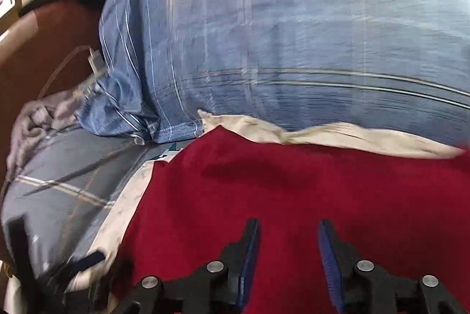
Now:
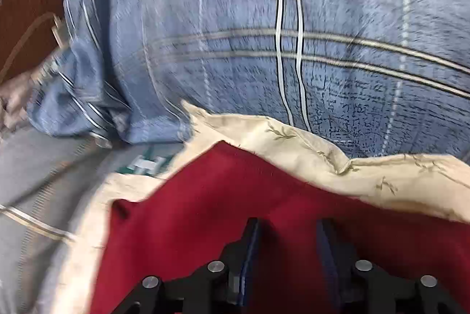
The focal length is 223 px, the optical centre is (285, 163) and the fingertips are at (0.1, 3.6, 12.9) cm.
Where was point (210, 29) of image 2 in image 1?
[211, 69]
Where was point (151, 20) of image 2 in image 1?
[177, 63]
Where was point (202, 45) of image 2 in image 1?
[208, 78]
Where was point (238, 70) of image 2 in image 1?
[227, 91]
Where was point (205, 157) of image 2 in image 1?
[208, 136]
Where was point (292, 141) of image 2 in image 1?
[256, 126]
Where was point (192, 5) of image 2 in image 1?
[201, 55]
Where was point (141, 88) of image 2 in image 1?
[169, 104]
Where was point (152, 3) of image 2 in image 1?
[177, 52]
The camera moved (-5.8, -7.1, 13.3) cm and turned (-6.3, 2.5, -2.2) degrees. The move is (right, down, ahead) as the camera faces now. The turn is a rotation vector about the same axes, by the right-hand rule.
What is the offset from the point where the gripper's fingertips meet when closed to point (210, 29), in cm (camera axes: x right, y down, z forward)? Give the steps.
In image 1: (211, 69)
Lens distortion: large, but it mostly cancels out here
Without the rotation = (211, 69) rotated by (6.3, -2.5, 2.2) degrees = (200, 34)
Disparity in x = 200 - 210 = -10 px
Pixels from centre = 200 - 285 = -85 px
Depth = (focal length * move right - pixels from centre * move ahead) / disparity = (223 * (-5.8) - (-85) * 13.3) / (-10) = (-1293.4 - (-1130.5)) / (-10) = -162.9 / (-10) = 16.3 cm
Right of the camera ~ -6.6 cm
Down from the camera ~ -11.9 cm
From the fingertips = (right, down, depth) - fingertips = (-6.6, -11.9, 16.3) - (0.1, 3.6, 12.9) = (-6.7, -15.5, 3.4) cm
Would closing now pinch that exact spot? no
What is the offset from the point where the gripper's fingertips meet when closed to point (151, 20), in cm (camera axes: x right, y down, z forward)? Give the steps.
In image 1: (177, 63)
Lens distortion: too large to triangulate
Depth by eye ~ 16.6 cm
Right of the camera ~ -14.0 cm
Down from the camera ~ -14.9 cm
From the fingertips = (right, down, depth) - fingertips = (-14.0, -14.9, 16.6) - (0.1, 3.6, 12.9) = (-14.1, -18.5, 3.7) cm
Would closing now pinch that exact spot? no
